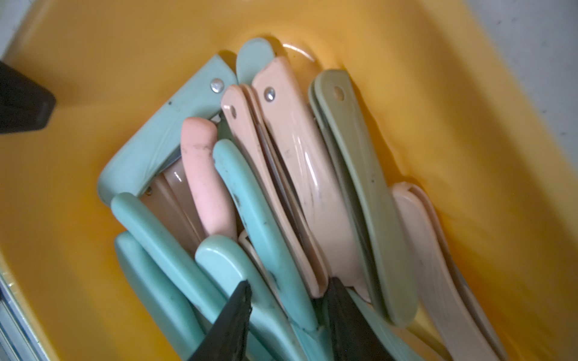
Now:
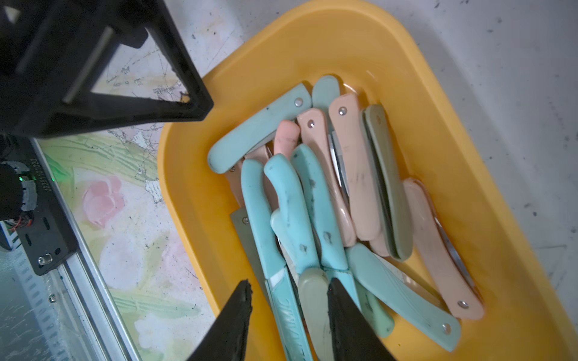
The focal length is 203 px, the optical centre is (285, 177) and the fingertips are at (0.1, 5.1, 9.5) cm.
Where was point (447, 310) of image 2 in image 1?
out of view
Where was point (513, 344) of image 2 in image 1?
out of view
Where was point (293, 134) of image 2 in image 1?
[204, 138]
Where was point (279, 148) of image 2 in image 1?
[186, 161]
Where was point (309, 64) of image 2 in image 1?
[229, 24]
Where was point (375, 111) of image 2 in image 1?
[332, 80]
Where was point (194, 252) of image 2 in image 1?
[53, 346]
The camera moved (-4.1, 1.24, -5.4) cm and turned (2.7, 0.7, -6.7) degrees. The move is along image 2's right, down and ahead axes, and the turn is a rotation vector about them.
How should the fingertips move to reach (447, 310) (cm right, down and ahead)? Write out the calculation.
Match in image 1: out of view, so can't triangulate
Depth ≈ 14.8 cm
Right of the camera ≈ 11.8 cm
Down from the camera ≈ 9.1 cm
From the fingertips = (right, down, depth) - fingertips = (11.8, 9.1, 14.8) - (0.1, 5.1, 9.5) = (11.7, 4.0, 5.3) cm
Would the fingertips close on that exact spot? no
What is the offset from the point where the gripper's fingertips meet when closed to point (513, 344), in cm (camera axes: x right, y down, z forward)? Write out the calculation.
Match in image 1: out of view, so can't triangulate
Depth ≈ 11.7 cm
Right of the camera ≈ 13.2 cm
Down from the camera ≈ 9.0 cm
From the fingertips = (right, down, depth) - fingertips = (13.2, 9.0, 11.7) - (0.1, 5.1, 9.5) = (13.1, 3.9, 2.2) cm
Would the fingertips close on that exact spot? no
